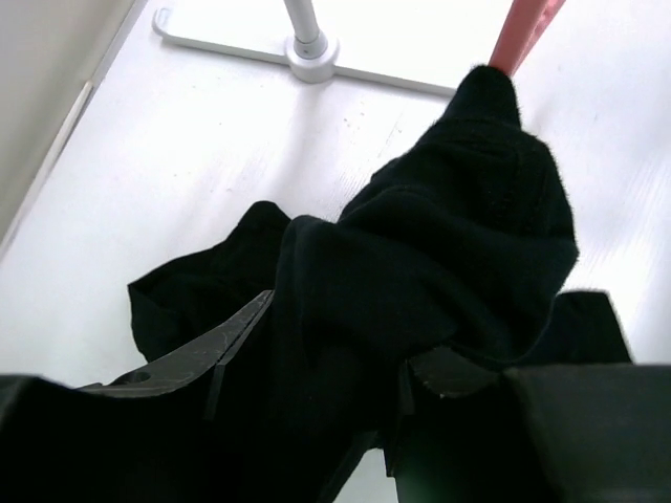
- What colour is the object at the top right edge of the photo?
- Pinkish red
- Distance from camera to the cloth at x=440, y=241: does it exceed 200 mm?
- no
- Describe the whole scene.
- A gripper with dark jaws holds a bunched-up piece of black fabric above a white surface. A white base with a rod stands near the top, and part of a pinkish-red object touches or overlaps the upper end of the fabric.
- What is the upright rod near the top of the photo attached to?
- The rod is attached to a flat white base.
